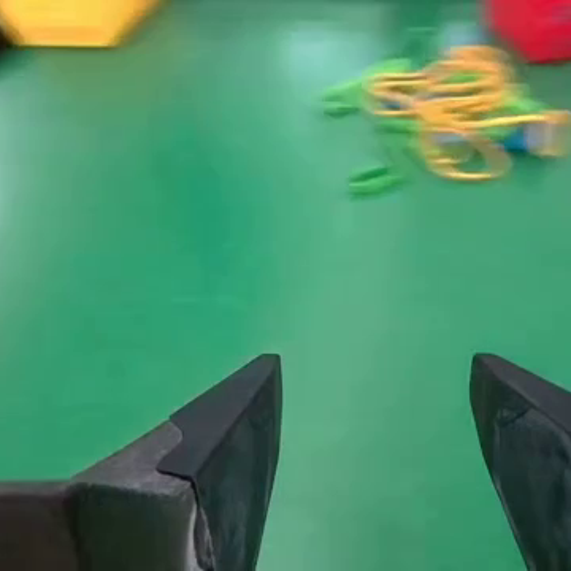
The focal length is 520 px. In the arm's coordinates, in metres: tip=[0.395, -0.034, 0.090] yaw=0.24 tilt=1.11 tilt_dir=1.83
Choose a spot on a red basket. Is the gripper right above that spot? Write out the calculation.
Red basket: at (557, 30)
Spot straight below the gripper: (369, 530)
Error right in the image ~ 0.149 m
Error up in the image ~ 0.320 m
Image right, in the arm's axes = (cos(yaw), sin(yaw)) = (cos(0.24), sin(0.24)) = (0.971, 0.238)
Image up, in the arm's axes = (-sin(yaw), cos(yaw)) = (-0.238, 0.971)
Move = error right * image right + error up * image up = 0.149 * (0.971, 0.238) + 0.320 * (-0.238, 0.971) = (0.069, 0.346) m
Target = tip + move = (0.395, -0.034) + (0.069, 0.346) = (0.464, 0.312) m
Length of the move = sqrt(0.069**2 + 0.346**2) = 0.353 m
Lined up (within 0.02 m)? 0.353 >= 0.02, so no
